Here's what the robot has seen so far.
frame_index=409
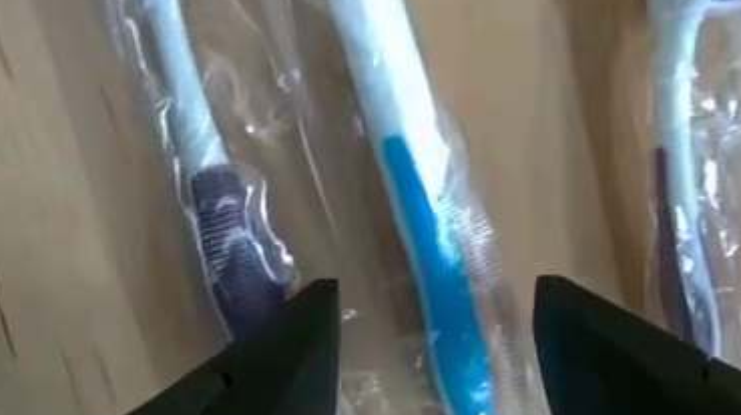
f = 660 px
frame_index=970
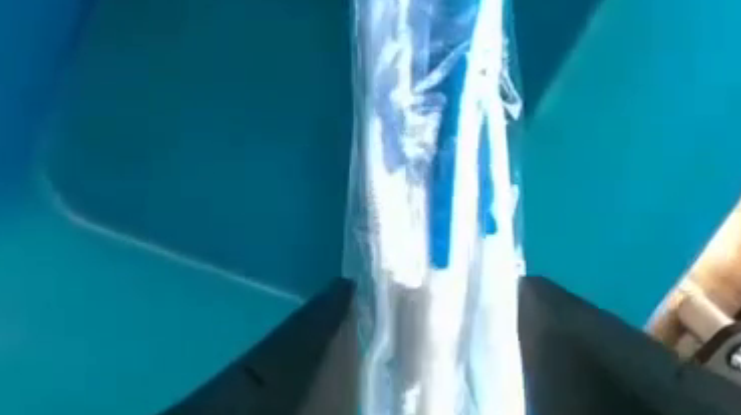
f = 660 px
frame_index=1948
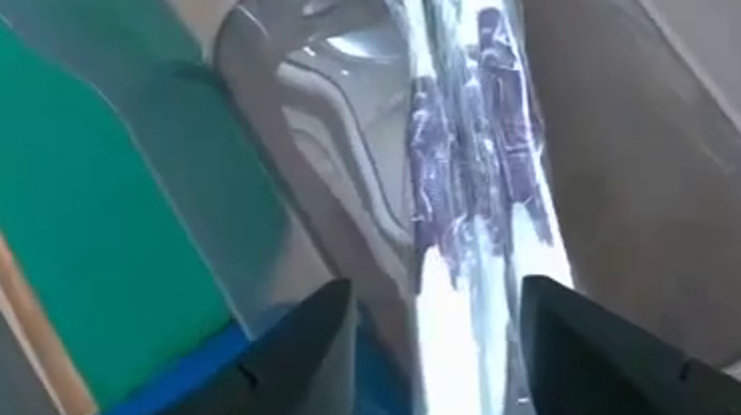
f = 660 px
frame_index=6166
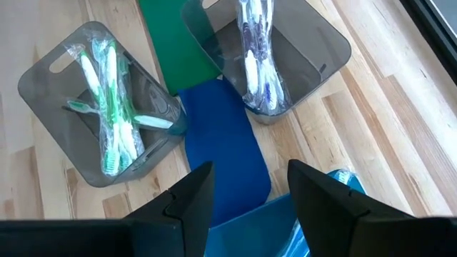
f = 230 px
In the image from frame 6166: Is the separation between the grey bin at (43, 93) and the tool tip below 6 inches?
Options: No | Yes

No

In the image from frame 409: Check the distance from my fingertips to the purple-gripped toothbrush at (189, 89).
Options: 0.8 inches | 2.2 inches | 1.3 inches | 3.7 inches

2.2 inches

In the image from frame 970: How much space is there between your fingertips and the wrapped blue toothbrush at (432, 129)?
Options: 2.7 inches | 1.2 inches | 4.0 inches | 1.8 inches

1.2 inches

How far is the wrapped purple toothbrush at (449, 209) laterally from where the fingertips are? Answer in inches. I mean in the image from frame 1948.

right 0.2 inches

